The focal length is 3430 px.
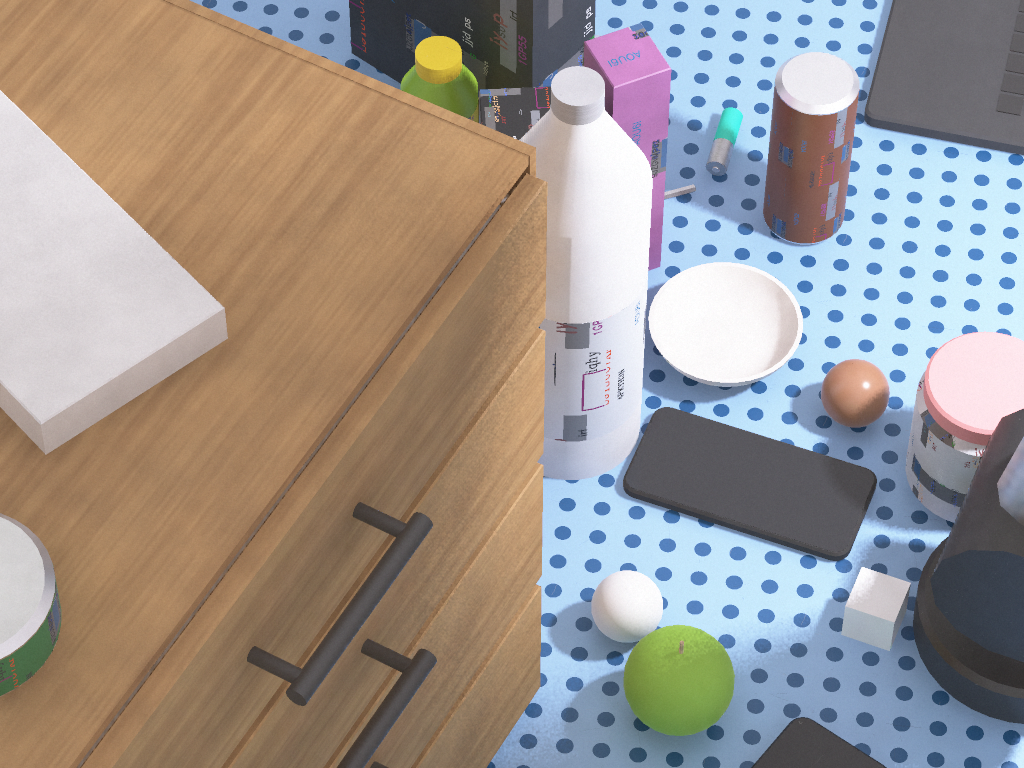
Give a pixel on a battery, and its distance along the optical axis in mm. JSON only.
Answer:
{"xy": [724, 141], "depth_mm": 2275}

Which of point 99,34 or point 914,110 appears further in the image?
point 914,110

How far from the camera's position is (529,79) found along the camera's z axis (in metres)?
2.216

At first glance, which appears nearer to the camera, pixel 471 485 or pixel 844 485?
pixel 471 485

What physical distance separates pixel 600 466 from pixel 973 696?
27.6cm

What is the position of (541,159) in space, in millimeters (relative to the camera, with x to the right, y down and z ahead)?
(17, -126, 1928)

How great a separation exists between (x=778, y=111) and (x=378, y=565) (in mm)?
667

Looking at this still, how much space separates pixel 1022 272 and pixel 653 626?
382 mm

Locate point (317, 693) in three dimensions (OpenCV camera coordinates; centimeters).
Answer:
(-9.4, 15.0, 166.3)

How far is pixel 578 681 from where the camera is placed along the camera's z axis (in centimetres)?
203.2

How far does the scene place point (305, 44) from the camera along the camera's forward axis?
2.348 meters

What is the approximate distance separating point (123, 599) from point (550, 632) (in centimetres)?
58.7

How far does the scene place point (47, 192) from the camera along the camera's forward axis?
161.4 centimetres

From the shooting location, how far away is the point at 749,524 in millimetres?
2092

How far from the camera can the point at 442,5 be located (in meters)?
2.229

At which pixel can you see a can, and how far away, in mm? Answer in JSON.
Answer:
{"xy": [810, 147], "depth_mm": 2159}

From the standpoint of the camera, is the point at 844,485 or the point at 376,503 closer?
the point at 376,503

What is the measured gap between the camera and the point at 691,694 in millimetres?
1967

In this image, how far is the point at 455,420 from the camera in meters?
1.683
